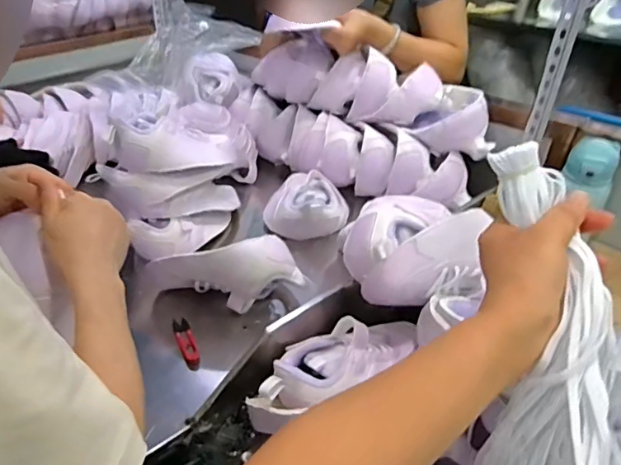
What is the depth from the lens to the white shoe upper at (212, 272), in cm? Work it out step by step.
Opposite edges: (137, 300), (296, 263)
Actual size parallel to the image plane ≈ 24.2 cm
Apparent size = √((296 - 137)² + (300 - 263)²) = 163 px
Focal length ≈ 520 px
Distance = focal length · actual size / apparent size = 520 · 24.2 / 163 = 77.2 cm
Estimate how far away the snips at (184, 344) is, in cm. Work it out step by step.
Opposite edges: (178, 320), (195, 371)
Actual size parallel to the image plane ≈ 7.5 cm
Apparent size = √((195 - 178)² + (371 - 320)²) = 54 px
Distance = focal length · actual size / apparent size = 520 · 7.5 / 54 = 72.2 cm
